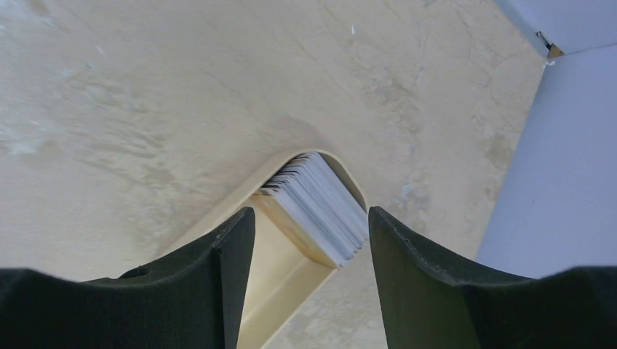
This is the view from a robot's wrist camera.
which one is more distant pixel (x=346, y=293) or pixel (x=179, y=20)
pixel (x=346, y=293)
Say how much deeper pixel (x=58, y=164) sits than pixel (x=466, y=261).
about 0.125 m
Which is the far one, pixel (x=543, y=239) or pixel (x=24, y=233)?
pixel (x=543, y=239)
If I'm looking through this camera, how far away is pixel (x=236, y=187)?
about 0.262 m
